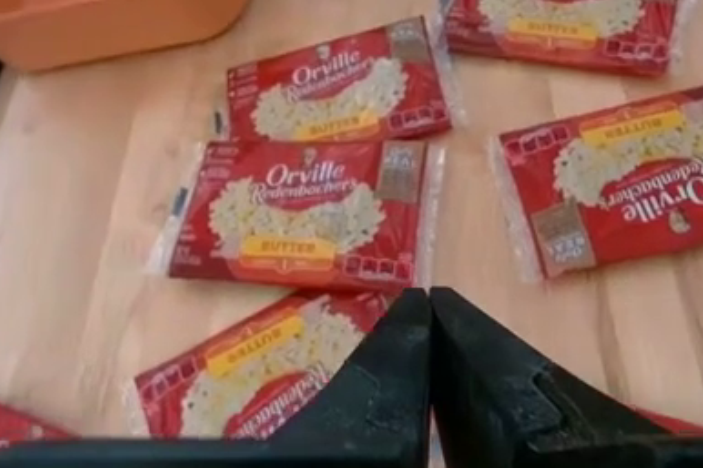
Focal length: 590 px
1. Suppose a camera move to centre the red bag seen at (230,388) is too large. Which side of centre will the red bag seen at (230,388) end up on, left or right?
right
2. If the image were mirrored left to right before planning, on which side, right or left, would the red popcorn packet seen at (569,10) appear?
left
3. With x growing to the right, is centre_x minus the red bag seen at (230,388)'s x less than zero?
no
